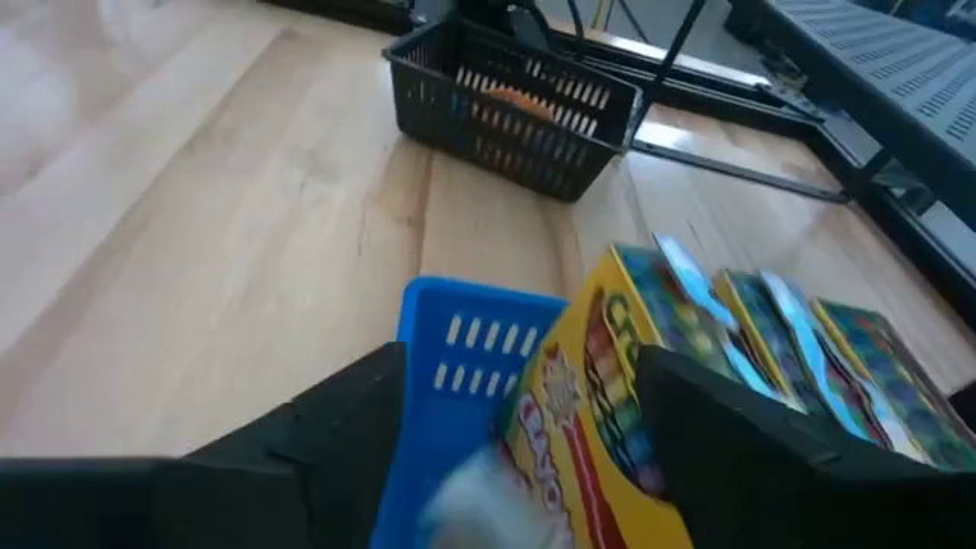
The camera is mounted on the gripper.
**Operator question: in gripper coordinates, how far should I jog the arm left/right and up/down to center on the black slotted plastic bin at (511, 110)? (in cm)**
right: 0.5, up: 4.6

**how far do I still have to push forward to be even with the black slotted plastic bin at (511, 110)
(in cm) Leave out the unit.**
20.6

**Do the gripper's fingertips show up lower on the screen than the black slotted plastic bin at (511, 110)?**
yes

